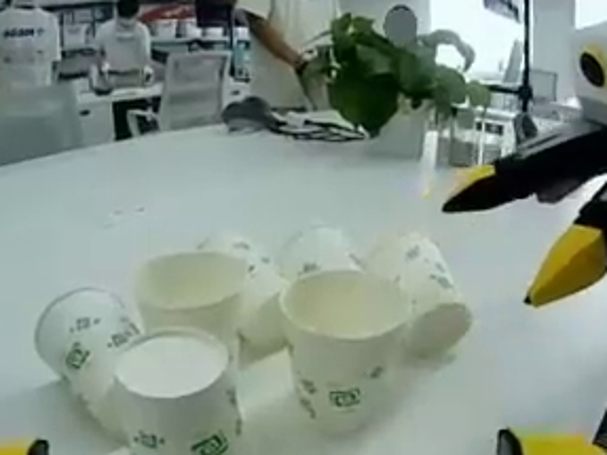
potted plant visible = Y
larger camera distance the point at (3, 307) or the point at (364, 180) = point at (364, 180)
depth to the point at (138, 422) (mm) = 178
